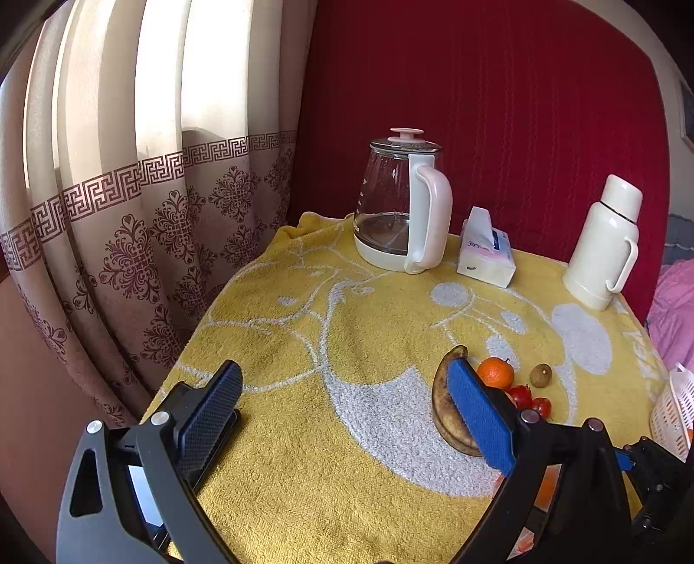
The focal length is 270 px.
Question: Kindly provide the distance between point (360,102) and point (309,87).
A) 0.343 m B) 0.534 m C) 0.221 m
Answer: C) 0.221 m

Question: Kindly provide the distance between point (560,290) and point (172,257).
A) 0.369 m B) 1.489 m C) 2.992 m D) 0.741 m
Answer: D) 0.741 m

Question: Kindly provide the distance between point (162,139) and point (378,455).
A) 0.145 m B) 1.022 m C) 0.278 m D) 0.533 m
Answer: D) 0.533 m

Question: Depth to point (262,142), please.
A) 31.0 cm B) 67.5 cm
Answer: B) 67.5 cm

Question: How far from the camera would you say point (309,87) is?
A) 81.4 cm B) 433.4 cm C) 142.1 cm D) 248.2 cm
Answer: A) 81.4 cm

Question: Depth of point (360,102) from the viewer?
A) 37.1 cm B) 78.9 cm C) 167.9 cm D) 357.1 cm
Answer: B) 78.9 cm

